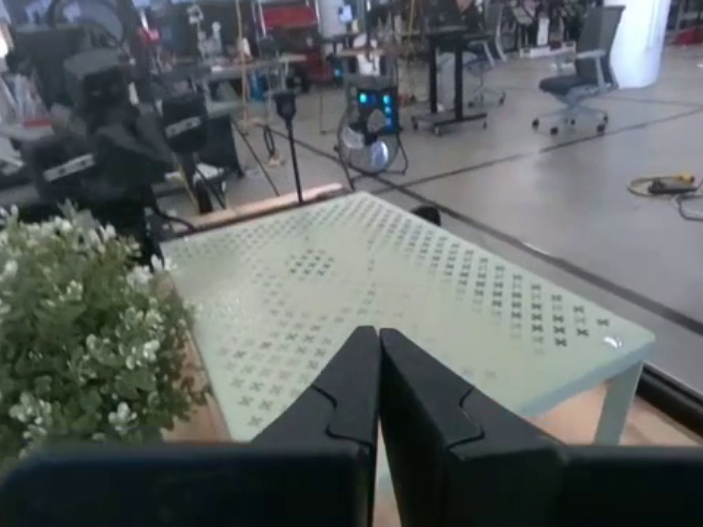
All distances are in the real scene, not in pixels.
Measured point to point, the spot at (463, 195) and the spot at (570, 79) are one hundred eighty-seven centimetres apart.
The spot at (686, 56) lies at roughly five hundred seventy-one centimetres from the camera.
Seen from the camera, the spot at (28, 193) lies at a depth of ninety-three centimetres.
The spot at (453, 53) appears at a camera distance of four hundred sixty-three centimetres.
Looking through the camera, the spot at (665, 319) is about one hundred eighty-two centimetres away.
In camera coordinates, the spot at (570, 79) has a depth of four hundred thirteen centimetres.
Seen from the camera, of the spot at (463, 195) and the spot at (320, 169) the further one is the spot at (320, 169).
